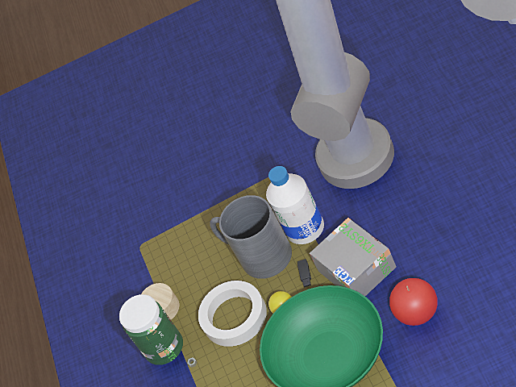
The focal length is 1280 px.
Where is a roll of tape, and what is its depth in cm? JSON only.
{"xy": [243, 329], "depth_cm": 202.3}
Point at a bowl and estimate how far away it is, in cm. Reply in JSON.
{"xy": [322, 339], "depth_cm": 199.1}
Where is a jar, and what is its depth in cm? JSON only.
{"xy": [151, 329], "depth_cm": 198.5}
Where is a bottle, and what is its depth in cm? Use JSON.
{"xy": [293, 206], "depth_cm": 203.9}
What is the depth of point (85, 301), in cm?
219.0
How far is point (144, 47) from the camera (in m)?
2.526
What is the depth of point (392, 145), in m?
2.157
